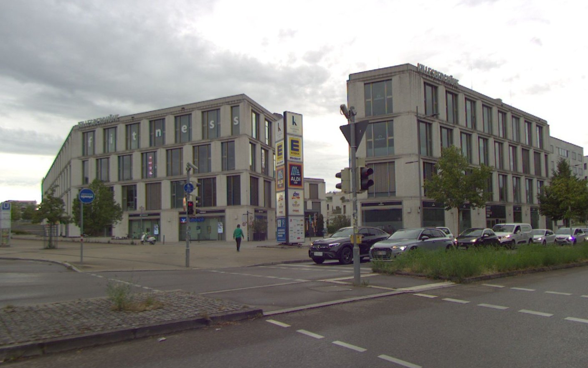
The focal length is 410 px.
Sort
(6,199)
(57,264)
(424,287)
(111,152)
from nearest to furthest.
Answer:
(424,287) → (57,264) → (6,199) → (111,152)

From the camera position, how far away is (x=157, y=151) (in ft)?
173

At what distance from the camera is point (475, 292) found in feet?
27.3

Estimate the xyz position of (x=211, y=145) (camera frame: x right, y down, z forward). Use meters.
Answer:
(-10.02, -4.42, 49.46)

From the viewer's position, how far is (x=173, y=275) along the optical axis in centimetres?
1124

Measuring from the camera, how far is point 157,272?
39.6 ft

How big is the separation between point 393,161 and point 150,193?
31.2 m

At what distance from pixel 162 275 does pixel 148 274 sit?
2.13 feet

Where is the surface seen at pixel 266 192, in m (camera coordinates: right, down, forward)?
(-3.71, 1.04, 54.22)

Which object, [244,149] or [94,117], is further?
[94,117]

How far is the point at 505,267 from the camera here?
12.4 meters

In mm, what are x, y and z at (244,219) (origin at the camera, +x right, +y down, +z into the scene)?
(-5674, 3906, 46473)

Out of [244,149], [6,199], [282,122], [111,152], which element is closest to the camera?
[282,122]

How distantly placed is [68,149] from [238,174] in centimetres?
3103

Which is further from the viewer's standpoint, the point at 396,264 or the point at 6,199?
the point at 6,199

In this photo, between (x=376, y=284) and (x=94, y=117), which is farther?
(x=94, y=117)

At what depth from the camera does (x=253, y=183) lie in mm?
50360

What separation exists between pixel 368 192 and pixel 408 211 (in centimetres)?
439

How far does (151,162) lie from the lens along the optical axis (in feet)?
177

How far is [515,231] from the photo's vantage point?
29736mm

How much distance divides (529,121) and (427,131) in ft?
88.9

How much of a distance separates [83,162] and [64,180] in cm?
972

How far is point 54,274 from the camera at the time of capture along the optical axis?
39.6 ft
